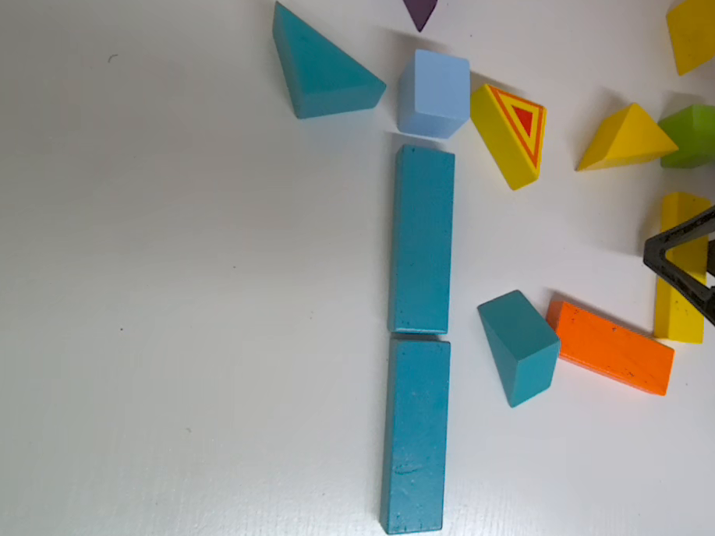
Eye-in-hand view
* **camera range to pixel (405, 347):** 26 cm
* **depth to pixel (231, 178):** 27 cm
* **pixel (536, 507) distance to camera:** 28 cm
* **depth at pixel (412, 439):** 26 cm
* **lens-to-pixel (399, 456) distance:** 25 cm
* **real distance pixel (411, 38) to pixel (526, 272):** 14 cm
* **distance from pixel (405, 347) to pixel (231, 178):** 11 cm
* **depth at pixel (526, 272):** 29 cm
